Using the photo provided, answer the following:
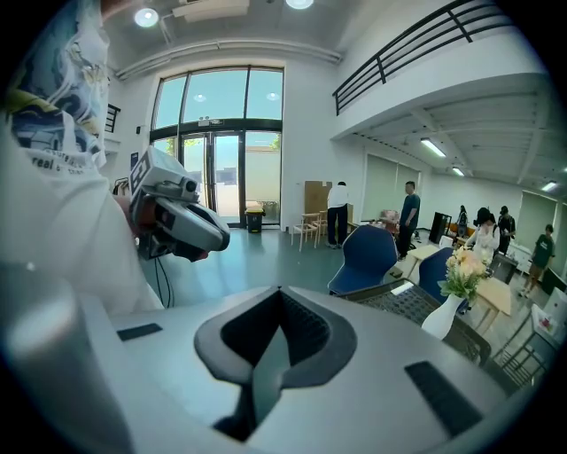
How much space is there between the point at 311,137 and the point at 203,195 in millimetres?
3024

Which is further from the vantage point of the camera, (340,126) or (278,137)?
(278,137)

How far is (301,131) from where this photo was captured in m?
2.799

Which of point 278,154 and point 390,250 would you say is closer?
point 390,250

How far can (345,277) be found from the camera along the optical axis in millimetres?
1011

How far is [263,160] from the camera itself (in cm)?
311.3

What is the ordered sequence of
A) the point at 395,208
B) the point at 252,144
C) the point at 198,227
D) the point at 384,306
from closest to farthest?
the point at 198,227, the point at 384,306, the point at 252,144, the point at 395,208

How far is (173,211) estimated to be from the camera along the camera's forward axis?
132mm

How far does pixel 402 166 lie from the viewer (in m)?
3.484

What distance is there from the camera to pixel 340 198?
2.311m

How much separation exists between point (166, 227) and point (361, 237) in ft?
4.117

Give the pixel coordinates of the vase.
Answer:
(440,317)

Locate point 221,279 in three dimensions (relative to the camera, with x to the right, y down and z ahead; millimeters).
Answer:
(-812, 738, 1628)

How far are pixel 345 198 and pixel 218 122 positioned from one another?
338.9cm

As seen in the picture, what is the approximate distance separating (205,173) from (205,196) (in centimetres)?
57.4

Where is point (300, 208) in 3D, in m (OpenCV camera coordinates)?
(0.456, -0.398, 3.339)

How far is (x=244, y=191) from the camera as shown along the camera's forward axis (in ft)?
10.588

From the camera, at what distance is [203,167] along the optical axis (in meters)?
2.865
